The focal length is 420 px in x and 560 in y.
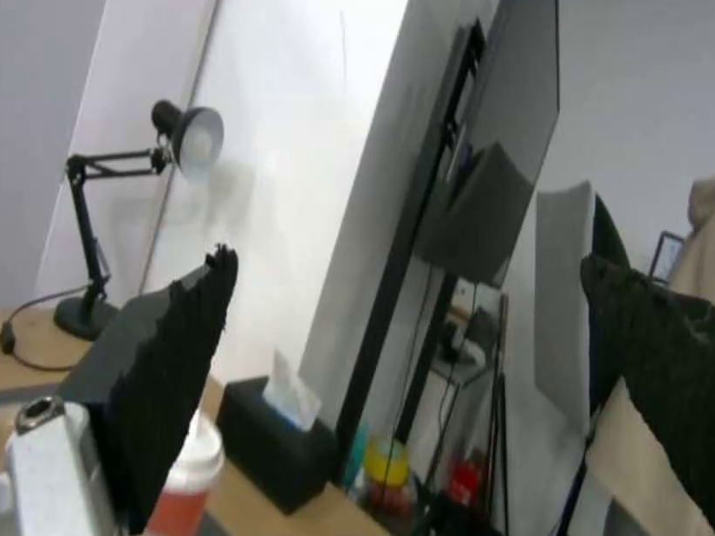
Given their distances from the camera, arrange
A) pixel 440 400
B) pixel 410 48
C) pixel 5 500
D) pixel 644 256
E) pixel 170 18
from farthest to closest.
pixel 644 256, pixel 440 400, pixel 170 18, pixel 410 48, pixel 5 500

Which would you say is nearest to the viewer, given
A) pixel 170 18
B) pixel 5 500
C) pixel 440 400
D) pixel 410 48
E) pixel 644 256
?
pixel 5 500

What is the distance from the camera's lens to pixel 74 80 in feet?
4.157

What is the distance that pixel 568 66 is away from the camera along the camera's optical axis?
2.829m

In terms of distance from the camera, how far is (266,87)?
102.9cm

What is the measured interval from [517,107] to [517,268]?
1.995 m

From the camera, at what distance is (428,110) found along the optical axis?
3.545ft

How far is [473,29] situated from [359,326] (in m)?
0.606

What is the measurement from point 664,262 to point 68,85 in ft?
8.614

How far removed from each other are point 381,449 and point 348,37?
76.2cm

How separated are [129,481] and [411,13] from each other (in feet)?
3.079

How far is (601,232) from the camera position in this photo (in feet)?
4.819

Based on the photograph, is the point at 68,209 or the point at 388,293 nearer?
the point at 388,293

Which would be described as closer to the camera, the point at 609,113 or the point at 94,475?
the point at 94,475

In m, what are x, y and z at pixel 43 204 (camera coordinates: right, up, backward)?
(-0.946, 0.144, -1.301)

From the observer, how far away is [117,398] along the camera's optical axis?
0.074m

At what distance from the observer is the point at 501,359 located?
2595 mm

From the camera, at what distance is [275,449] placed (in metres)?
0.759

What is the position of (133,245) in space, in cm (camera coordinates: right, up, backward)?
(-61.6, 4.7, -118.0)

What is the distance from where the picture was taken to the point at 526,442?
2801mm

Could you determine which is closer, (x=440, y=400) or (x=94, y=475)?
(x=94, y=475)

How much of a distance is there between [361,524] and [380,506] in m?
0.282

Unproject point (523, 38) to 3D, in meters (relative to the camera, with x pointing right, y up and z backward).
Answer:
(0.369, 0.385, -0.915)
